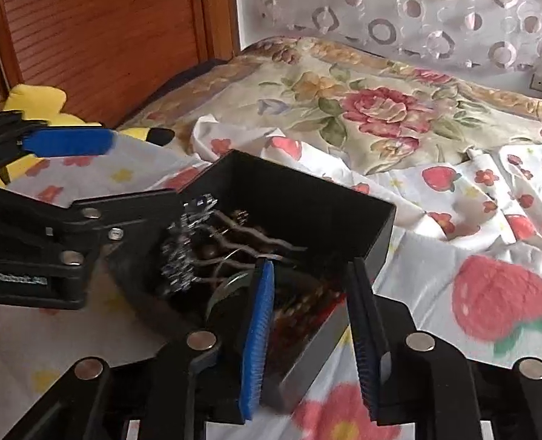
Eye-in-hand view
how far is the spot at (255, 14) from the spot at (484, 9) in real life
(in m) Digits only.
1.318
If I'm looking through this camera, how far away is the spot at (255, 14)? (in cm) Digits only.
200.4
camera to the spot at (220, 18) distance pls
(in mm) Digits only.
1914
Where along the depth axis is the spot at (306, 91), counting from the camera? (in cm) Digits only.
100.9
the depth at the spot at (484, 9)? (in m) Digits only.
1.348
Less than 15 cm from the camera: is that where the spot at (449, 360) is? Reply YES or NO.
YES.
